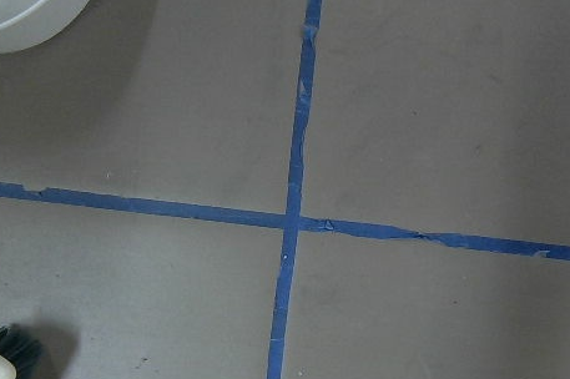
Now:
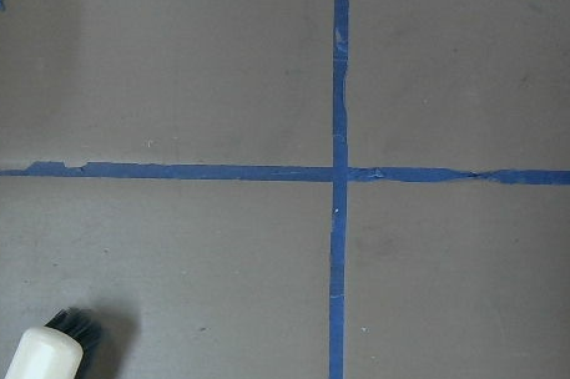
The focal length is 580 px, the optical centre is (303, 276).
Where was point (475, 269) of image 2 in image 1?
[412, 326]
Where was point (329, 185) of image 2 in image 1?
[280, 231]
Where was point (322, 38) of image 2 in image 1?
[285, 88]
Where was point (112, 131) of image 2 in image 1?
[73, 159]
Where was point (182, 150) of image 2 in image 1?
[139, 184]
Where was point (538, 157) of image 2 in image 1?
[482, 225]
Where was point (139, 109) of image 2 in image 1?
[100, 139]
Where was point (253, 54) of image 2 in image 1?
[217, 97]
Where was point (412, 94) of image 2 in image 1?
[367, 152]
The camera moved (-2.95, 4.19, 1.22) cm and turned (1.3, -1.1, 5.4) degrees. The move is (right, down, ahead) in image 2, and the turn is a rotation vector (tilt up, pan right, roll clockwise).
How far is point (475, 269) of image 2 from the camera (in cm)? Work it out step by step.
Same point in image 1: (412, 326)
Lens distortion: small
With the camera's turn undone = (412, 326) rotated by (-1.3, 1.1, -5.4) degrees = (429, 328)
Disparity in y = 328 - 269 = 59 px
Pixels from centre = 328 - 276 = 52 px
Depth = (focal length × move down - pixels from centre × move ahead) / disparity = (580 × 4.19 - 52 × 1.22) / 59 = (2430.2 - 63.44) / 59 = 2366.76 / 59 = 40.1 cm
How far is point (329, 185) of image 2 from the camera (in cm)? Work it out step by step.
Same point in image 1: (280, 231)
Lens distortion: small
With the camera's turn undone = (280, 231) rotated by (-1.3, 1.1, -5.4) degrees = (288, 246)
Disparity in y = 246 - 185 = 61 px
Pixels from centre = 246 - 276 = -30 px
Depth = (focal length × move down - pixels from centre × move ahead) / disparity = (580 × 4.19 - (-30) × 1.22) / 61 = (2430.2 - (-36.6)) / 61 = 2466.8 / 61 = 40.4 cm
